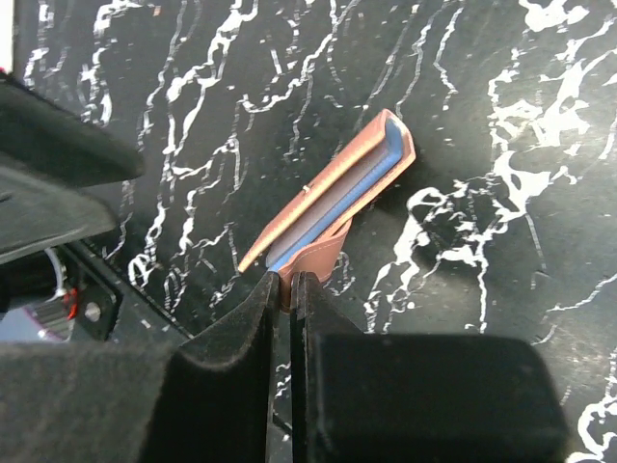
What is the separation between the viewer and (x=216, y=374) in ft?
0.168

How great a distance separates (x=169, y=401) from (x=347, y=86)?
9.11 inches

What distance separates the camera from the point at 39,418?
3.2 cm

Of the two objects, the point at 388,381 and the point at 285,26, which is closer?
the point at 388,381

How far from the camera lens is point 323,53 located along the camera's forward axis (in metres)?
0.242

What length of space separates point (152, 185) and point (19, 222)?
0.195 m

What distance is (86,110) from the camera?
1.175 ft

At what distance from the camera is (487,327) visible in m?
0.220

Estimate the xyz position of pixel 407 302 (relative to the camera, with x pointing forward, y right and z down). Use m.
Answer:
(0.240, 0.062, 0.043)

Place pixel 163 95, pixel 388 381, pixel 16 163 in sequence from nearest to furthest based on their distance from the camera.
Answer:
1. pixel 388 381
2. pixel 16 163
3. pixel 163 95

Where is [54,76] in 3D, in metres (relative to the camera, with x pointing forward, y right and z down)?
(0.373, -0.253, -0.158)

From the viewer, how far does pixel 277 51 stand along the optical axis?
25.6cm

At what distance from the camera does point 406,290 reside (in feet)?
0.784

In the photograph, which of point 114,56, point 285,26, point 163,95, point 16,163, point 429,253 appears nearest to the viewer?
point 16,163

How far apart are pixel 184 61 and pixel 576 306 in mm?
310

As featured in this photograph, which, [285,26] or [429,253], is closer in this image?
[429,253]

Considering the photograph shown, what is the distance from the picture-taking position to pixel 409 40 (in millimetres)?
217

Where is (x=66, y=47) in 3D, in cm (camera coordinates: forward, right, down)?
(35.9, -23.3, -17.9)

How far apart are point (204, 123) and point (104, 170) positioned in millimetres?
118

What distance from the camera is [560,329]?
0.203 metres

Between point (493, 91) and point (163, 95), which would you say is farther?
point (163, 95)

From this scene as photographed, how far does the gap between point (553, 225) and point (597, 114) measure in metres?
0.057
